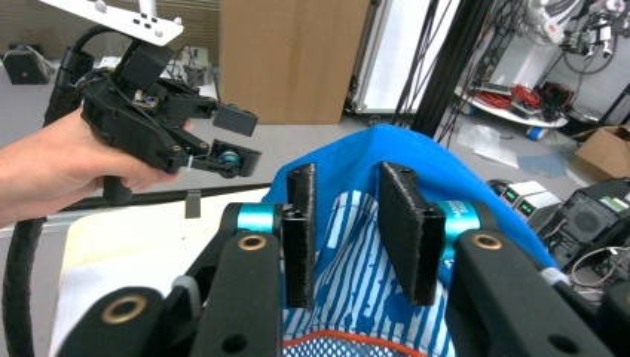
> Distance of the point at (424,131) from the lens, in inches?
About 55.1 in
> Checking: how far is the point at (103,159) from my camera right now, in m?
About 0.237 m
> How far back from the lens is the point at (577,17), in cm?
About 237.7 cm
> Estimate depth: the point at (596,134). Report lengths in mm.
About 2102 mm
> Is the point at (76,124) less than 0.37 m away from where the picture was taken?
Yes
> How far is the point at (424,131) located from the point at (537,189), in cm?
About 74.0 cm
